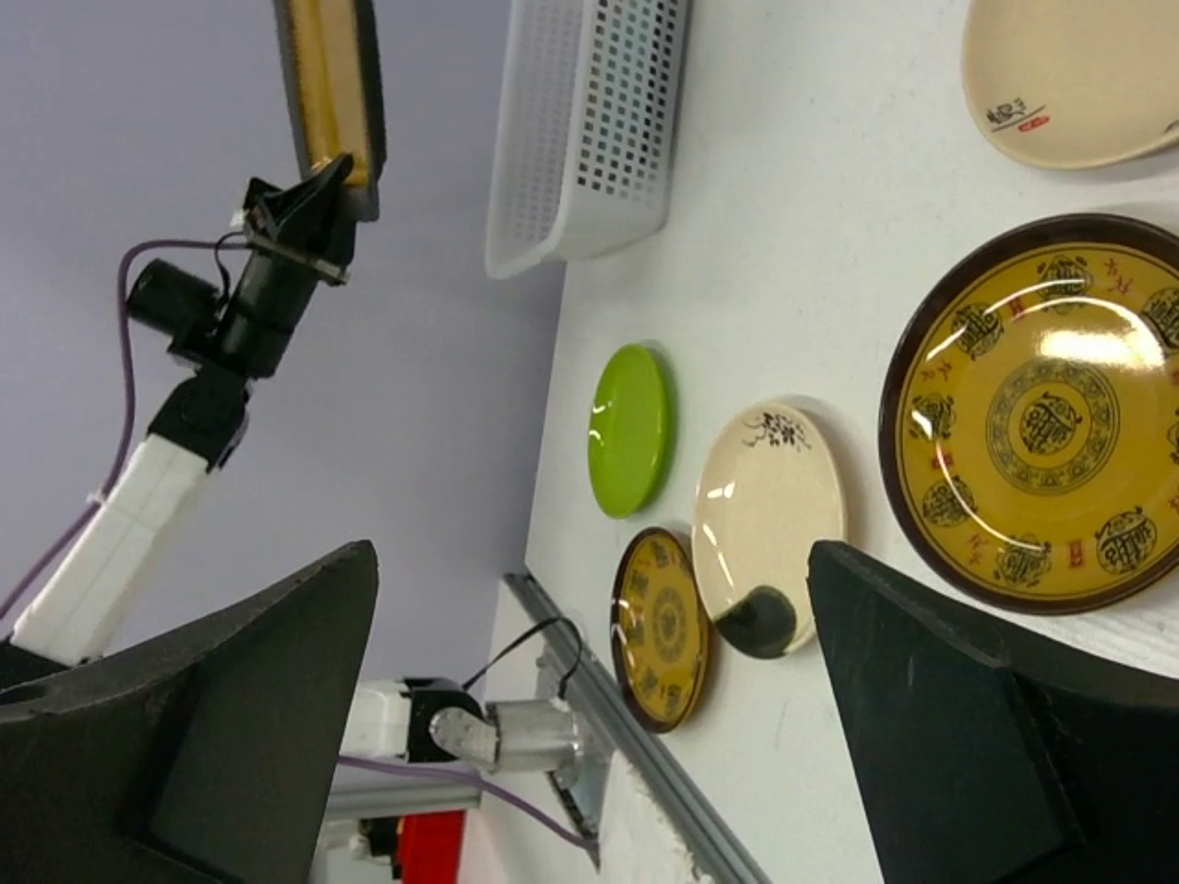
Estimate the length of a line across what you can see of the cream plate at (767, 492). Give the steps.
Physical span ≈ 15.0 cm
Edge pixels: (769, 404), (769, 658)
Span in pixels = 658 - 404 = 254 px
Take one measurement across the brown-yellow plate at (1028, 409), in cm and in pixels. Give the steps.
Physical span ≈ 15.0 cm
Edge pixels: (1028, 225), (1028, 610)
Span in pixels = 610 - 225 = 385 px
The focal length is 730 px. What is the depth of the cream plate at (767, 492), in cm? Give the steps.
Depth = focal length × physical span / span in pixels = 730 × 15.0 / 254 = 43.1 cm
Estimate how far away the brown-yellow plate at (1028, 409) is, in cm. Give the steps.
Depth = focal length × physical span / span in pixels = 730 × 15.0 / 385 = 28.4 cm
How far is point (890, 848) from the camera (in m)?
0.11
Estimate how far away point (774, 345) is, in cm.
45.9
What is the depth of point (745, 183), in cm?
50.7
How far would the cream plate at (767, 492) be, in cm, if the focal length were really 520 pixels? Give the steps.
Depth = focal length × physical span / span in pixels = 520 × 15.0 / 254 = 30.7 cm
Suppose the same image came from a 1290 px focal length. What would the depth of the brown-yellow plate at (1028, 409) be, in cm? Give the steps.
Depth = focal length × physical span / span in pixels = 1290 × 15.0 / 385 = 50.3 cm
